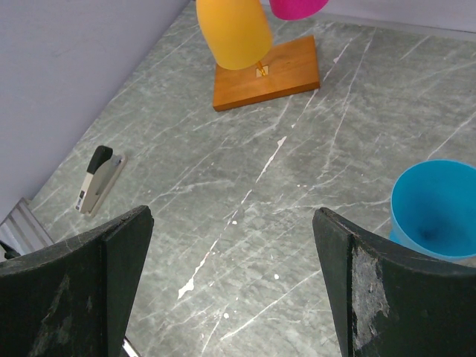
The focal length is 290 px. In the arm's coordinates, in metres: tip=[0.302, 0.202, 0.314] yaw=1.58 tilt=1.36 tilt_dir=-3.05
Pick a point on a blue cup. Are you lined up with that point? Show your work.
Blue cup: pixel (433, 195)
Going straight down, the gripper lands at: (324, 280)
Offset right in the image ≈ 0.134 m
Offset up in the image ≈ 0.064 m
Image right, in the arm's axes = (cos(yaw), sin(yaw)) = (cos(1.58), sin(1.58)) = (-0.009, 1.000)
Image up, in the arm's axes = (-sin(yaw), cos(yaw)) = (-1.000, -0.009)
Move = offset right × image right + offset up × image up = 0.134 × (-0.009, 1.000) + 0.064 × (-1.000, -0.009) = (-0.065, 0.133) m
New position = tip + move = (0.302, 0.202) + (-0.065, 0.133) = (0.237, 0.335) m
Distance to move = √((-0.065)² + 0.133²) = 0.148 m
Lined up (within 0.02 m)? 0.148 ≥ 0.02, so no
